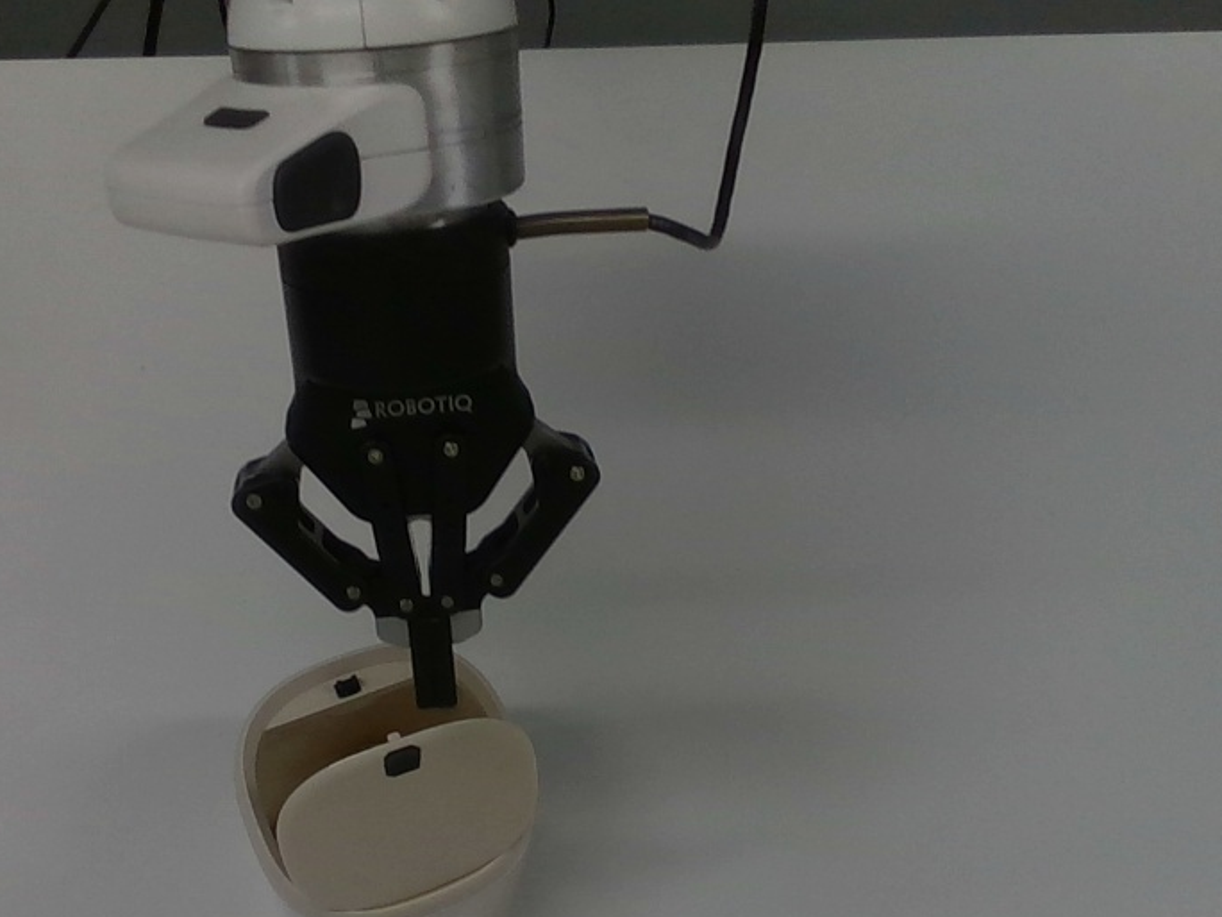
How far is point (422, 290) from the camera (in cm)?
48.5
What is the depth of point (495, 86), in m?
0.47
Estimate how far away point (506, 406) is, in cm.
53.0
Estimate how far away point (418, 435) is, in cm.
53.1
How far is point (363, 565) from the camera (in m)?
0.57
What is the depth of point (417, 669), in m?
0.57
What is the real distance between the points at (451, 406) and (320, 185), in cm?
10.4
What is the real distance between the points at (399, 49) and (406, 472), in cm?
14.2
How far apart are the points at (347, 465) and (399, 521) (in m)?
0.03
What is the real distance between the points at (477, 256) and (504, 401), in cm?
5.5
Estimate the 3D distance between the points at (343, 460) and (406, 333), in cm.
6.0
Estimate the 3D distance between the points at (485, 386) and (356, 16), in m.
0.13
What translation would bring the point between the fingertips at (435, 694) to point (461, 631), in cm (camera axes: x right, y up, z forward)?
1.0, 2.3, -1.8
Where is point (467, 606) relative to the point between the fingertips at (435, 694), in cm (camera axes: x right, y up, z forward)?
1.3, 3.2, -2.9
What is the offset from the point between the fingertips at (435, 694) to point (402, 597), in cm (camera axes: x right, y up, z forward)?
-1.0, 3.5, -3.2
